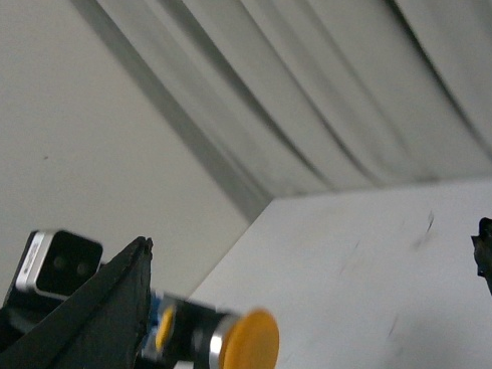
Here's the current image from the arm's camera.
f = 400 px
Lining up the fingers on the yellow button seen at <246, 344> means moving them 1.6 cm left and 9.2 cm down.
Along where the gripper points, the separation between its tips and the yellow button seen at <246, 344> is 3.2 cm.
